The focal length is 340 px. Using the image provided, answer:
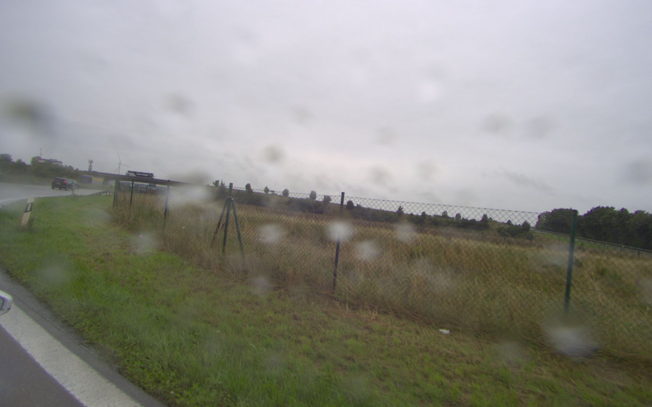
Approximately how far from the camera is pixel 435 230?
122 feet

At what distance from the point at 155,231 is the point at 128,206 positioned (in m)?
3.82

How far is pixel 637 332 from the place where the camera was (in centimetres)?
460

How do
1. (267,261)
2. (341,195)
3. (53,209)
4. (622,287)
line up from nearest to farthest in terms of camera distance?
(341,195)
(267,261)
(53,209)
(622,287)

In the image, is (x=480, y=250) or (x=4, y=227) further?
(x=480, y=250)

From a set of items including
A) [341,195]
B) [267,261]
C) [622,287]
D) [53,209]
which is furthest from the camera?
[622,287]

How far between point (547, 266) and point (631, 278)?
7.24 m

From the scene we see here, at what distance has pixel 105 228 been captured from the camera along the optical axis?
11391 mm

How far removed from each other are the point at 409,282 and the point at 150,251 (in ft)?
20.6

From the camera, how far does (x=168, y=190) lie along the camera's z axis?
30.4 feet

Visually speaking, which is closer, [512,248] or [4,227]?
[4,227]

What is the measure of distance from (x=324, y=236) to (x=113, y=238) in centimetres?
2214

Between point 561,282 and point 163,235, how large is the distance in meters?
29.8

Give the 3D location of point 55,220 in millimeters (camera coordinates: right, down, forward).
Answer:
(-9921, 264, 12216)

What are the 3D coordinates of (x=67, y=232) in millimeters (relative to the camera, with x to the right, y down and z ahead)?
(-7391, 554, 9509)

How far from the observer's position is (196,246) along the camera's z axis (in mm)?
7518

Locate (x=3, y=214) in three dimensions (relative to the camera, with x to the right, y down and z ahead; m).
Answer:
(-10.12, 0.07, 10.47)

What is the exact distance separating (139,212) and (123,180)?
10.6ft

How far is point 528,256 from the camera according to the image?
29.7 m

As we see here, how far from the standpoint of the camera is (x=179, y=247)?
8256mm

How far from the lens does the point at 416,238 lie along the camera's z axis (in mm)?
31339

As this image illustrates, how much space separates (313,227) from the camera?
32.5 metres

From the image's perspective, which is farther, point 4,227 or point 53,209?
point 53,209
